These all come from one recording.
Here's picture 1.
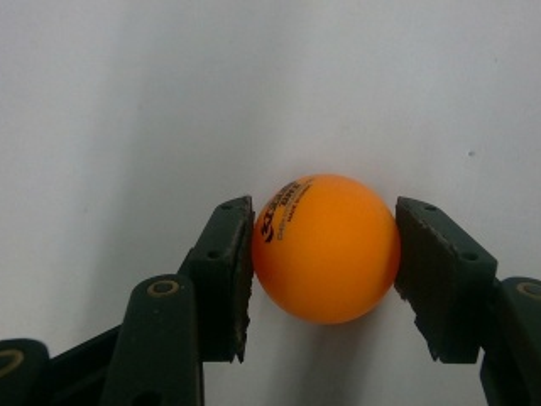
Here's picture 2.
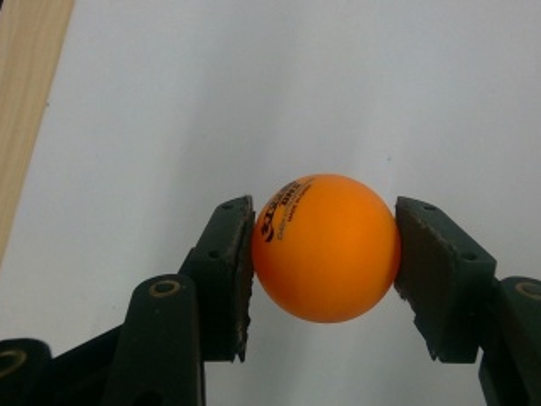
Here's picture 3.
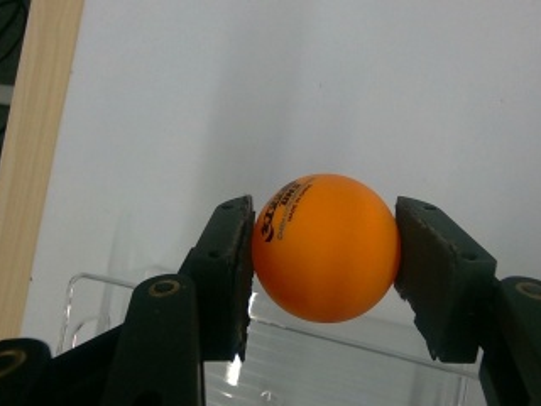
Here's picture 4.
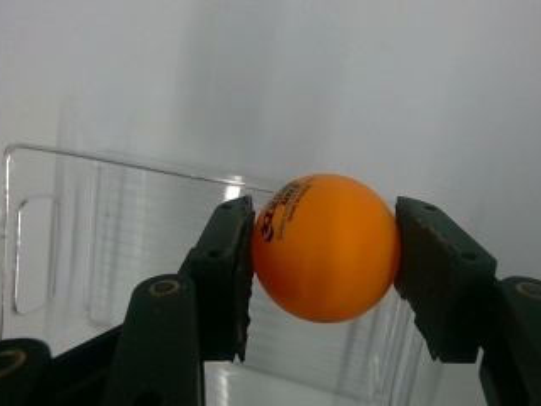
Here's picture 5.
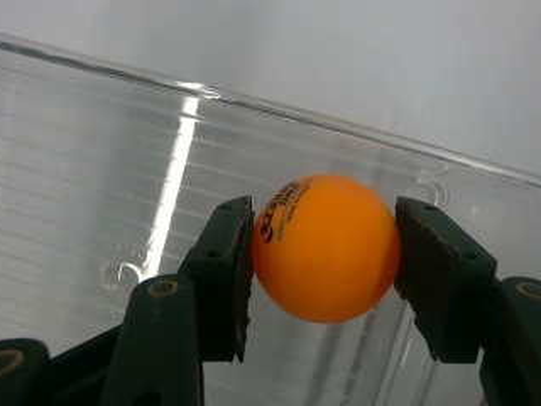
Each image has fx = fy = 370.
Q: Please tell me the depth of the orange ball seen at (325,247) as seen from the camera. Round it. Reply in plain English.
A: The estimated depth of the orange ball seen at (325,247) from the camera is 3 inches.
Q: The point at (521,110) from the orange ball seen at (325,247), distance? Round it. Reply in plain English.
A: Measured in 3D, the distance from the point at (521,110) to the orange ball seen at (325,247) is 5 inches.
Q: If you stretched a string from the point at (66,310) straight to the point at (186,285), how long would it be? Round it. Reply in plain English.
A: The direct distance between the point at (66,310) and the point at (186,285) works out to 6 inches.
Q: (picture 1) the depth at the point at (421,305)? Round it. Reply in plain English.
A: The point at (421,305) sits 3 inches from the camera.
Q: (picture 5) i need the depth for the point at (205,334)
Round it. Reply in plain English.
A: Along the camera's viewing axis, the point at (205,334) is 3 inches out.
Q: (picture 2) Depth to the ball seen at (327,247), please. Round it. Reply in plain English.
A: The distance between the lens and the ball seen at (327,247) is 3 inches.
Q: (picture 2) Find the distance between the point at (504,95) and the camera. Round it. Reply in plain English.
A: The image puts the point at (504,95) at a depth of 8 inches.
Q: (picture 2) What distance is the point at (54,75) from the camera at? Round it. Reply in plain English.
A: The distance between the camera and the point at (54,75) comes out to 11 inches.
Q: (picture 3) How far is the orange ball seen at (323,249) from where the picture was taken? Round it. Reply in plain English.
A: The range from the camera to the orange ball seen at (323,249) is 3 inches.
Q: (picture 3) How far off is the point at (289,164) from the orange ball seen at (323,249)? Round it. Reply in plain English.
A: Measured point to point, the orange ball seen at (323,249) and the point at (289,164) are 8 inches apart.
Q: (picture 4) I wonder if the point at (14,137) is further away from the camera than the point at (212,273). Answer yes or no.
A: yes
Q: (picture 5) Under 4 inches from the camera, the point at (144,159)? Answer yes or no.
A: no
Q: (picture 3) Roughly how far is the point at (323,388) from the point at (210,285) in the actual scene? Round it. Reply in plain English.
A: The distance separating the point at (323,388) and the point at (210,285) is roughly 9 inches.
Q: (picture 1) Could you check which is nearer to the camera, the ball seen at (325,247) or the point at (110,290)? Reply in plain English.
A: The ball seen at (325,247) and the point at (110,290) differ in depth, and the closer of them is the ball seen at (325,247).
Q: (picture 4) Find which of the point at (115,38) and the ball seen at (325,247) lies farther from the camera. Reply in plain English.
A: Of the point at (115,38) and the ball seen at (325,247), the more remote from the camera is the point at (115,38).
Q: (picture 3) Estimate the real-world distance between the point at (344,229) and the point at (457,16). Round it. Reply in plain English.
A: Taking depth into account, the point at (344,229) and the point at (457,16) are 10 inches apart.
